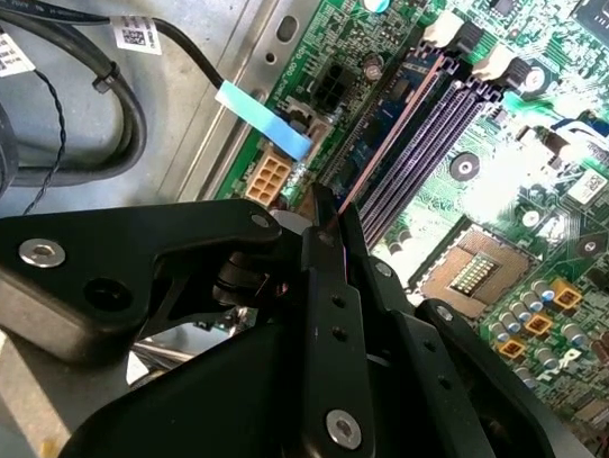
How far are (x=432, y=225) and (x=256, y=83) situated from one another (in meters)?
0.093

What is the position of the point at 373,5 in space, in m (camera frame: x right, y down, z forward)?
(0.022, -0.070, 0.138)

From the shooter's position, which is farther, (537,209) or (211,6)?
(537,209)

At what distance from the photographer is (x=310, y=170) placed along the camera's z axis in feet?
0.574

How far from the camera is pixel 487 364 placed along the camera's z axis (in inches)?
3.96

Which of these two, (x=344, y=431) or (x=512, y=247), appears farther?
(x=512, y=247)

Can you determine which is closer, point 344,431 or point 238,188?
point 344,431

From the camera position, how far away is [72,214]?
0.259ft

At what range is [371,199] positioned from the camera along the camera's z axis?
176mm

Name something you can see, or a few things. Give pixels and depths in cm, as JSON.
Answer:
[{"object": "ram", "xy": [383, 143], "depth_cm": 14.3}]

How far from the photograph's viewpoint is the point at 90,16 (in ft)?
0.460

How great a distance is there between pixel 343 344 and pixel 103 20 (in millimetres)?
129

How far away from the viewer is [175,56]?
16.7 centimetres

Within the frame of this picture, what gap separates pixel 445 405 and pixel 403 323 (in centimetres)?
2.3

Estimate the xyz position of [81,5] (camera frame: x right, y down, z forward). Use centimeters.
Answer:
(-7.8, -7.8, 15.4)

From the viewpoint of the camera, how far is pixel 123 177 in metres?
0.190

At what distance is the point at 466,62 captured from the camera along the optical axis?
15.0cm

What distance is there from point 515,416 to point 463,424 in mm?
23
